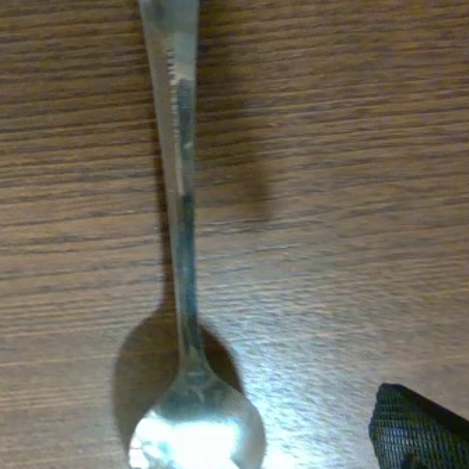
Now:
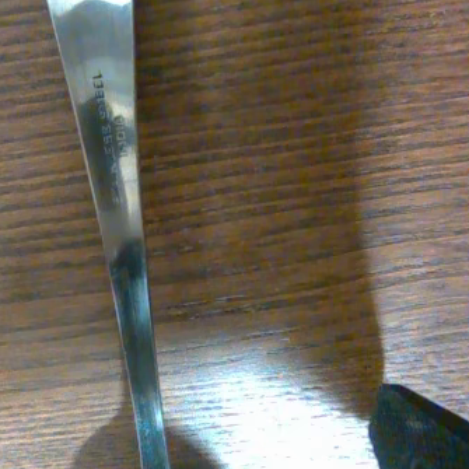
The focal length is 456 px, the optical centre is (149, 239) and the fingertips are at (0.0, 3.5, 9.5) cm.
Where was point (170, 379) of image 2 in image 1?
[200, 281]
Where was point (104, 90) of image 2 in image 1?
[173, 60]
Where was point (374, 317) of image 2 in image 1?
[349, 239]
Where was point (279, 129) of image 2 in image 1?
[290, 96]
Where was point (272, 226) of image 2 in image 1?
[281, 167]
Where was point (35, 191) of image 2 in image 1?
[110, 133]
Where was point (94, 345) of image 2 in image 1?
[145, 253]
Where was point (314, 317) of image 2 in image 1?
[307, 236]
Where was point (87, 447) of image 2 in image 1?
[133, 334]
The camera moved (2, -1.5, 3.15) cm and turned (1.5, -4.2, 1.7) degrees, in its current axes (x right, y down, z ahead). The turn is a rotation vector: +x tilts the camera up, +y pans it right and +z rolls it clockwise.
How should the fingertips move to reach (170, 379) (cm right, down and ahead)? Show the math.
In image 1: (200, 281)
Lens distortion: small
With the camera's turn undone = (200, 281) rotated by (-1.5, 4.2, -1.7) degrees = (236, 292)
Shift in y = 292 - 379 = -87 px
Pixels from centre = 292 - 239 = 53 px
Depth = (focal length * move down - pixels from centre * move ahead) / shift = (456 * (-1.5) - 53 * 3.15) / (-87) = (-684 - 166.95) / (-87) = -850.95 / (-87) = 9.8 cm
Right of the camera = (x - centre x) * depth / focal length = (170 - 149) * 9.8 / 456 = 0.5 cm
Down from the camera = (y - centre y) * depth / focal length = (379 - 239) * 9.8 / 456 = 3.0 cm
From the fingertips = (right, down, depth) - fingertips = (0.5, 3.0, 9.8) - (0.0, 3.5, 9.5) = (0.5, -0.5, 0.3) cm
Would closing now pinch that exact spot? yes
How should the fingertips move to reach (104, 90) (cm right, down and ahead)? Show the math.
In image 1: (173, 60)
Lens distortion: small
With the camera's turn undone = (173, 60) rotated by (-1.5, 4.2, -1.7) degrees = (201, 71)
Shift in x = 201 - 104 = 97 px
Pixels from centre = 201 - 149 = 52 px
Depth = (focal length * move right - pixels from centre * move ahead) / shift = (456 * 2 - 52 * 3.15) / 97 = (912 - 163.8) / 97 = 748.2 / 97 = 7.7 cm
Right of the camera = (x - centre x) * depth / focal length = (104 - 149) * 7.7 / 456 = -0.8 cm
Down from the camera = (y - centre y) * depth / focal length = (90 - 239) * 7.7 / 456 = -2.5 cm
From the fingertips = (right, down, depth) - fingertips = (-0.8, -2.5, 7.7) - (0.0, 3.5, 9.5) = (-0.8, -6.0, -1.8) cm
Would closing now pinch that exact spot? no
